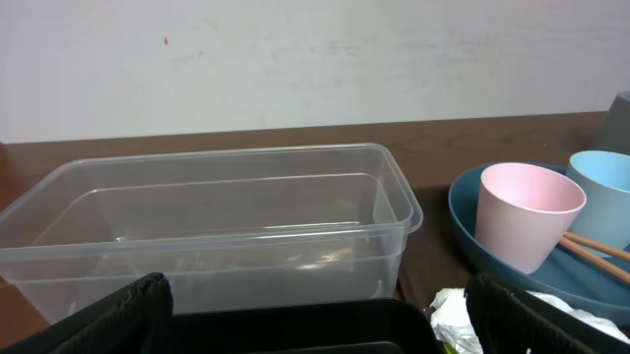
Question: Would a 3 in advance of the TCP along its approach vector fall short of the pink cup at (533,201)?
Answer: Yes.

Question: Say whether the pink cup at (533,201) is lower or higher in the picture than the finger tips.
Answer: Higher.

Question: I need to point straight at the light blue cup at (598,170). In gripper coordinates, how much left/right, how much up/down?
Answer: Right 27.4 cm / down 5.8 cm.

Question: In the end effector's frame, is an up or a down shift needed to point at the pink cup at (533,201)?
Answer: Down.

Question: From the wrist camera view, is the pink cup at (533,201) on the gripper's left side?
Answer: No.

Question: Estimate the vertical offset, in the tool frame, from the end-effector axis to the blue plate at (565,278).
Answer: Down 13.7 cm.

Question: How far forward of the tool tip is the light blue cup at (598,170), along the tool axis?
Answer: 21.0 cm.

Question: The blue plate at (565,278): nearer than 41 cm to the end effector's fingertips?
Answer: Yes.

